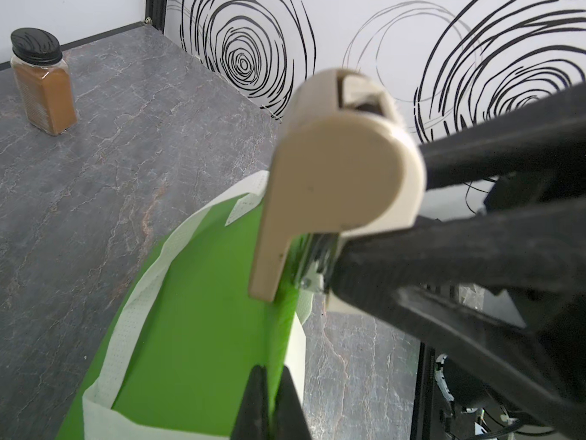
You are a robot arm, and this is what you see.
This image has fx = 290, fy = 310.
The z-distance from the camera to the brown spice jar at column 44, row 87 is 32.5 centimeters.
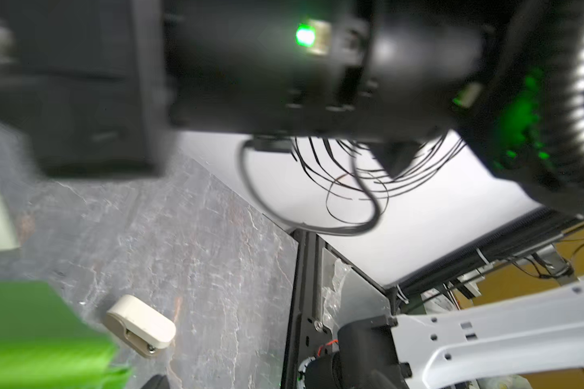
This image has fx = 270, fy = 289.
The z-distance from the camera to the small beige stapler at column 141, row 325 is 25.5 centimeters.
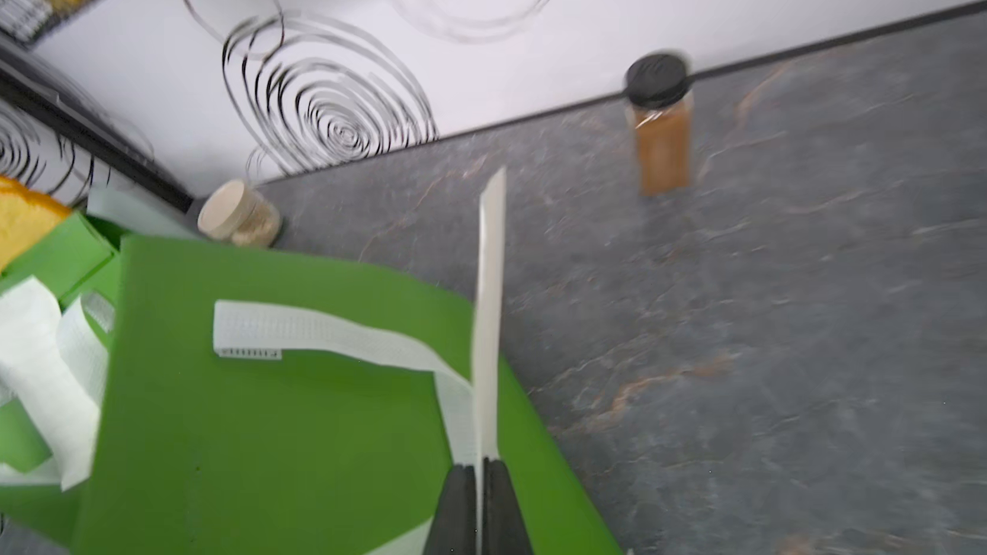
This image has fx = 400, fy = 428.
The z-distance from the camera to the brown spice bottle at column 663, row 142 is 30.2 centimeters.
